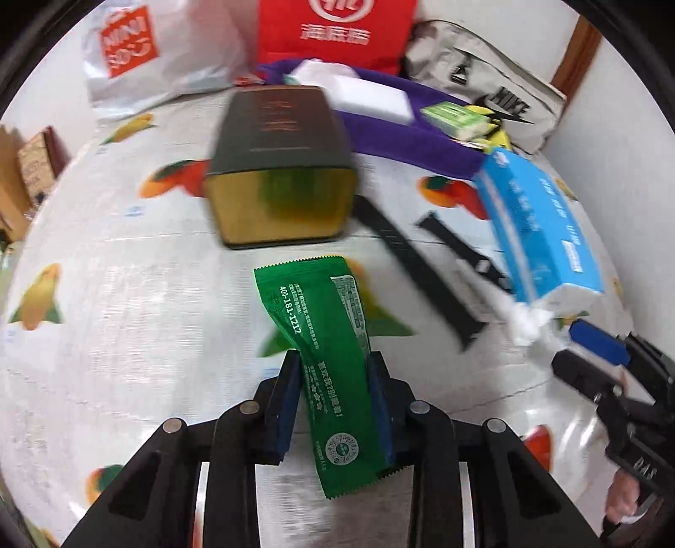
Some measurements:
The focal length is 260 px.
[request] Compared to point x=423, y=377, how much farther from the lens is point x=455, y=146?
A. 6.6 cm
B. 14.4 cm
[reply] A
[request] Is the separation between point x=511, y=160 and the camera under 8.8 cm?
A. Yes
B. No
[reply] B
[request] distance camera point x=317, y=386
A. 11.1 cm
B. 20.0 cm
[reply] A
